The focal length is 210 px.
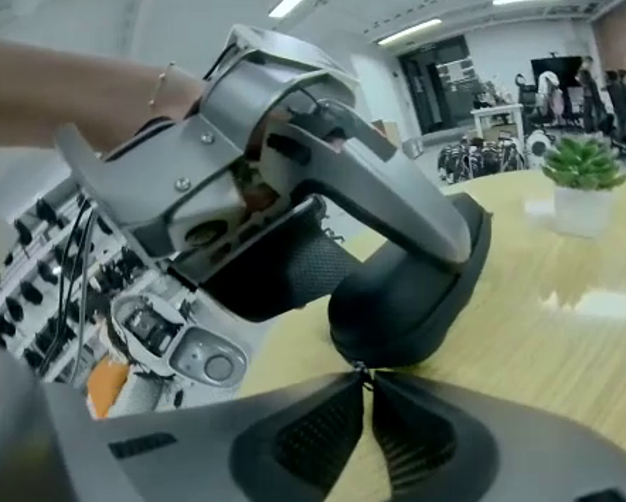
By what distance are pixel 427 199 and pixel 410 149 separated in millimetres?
4722

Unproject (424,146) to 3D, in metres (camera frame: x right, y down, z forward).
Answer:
(2.448, -2.479, 4.237)

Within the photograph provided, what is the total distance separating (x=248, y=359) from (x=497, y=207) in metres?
1.446

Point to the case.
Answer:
(402, 297)

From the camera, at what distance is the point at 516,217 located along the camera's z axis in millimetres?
161

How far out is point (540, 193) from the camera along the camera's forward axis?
16.8 centimetres

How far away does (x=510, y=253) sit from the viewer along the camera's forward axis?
0.436ft

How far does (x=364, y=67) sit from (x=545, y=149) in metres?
3.495

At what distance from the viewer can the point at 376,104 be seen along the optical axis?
3616mm

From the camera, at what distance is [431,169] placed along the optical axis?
281.0 centimetres

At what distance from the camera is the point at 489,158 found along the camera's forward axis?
139.7 cm

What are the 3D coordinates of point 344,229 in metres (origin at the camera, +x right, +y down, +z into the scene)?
(0.339, -0.241, 2.300)

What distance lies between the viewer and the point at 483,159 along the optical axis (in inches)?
56.37

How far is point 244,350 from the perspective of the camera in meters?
1.354
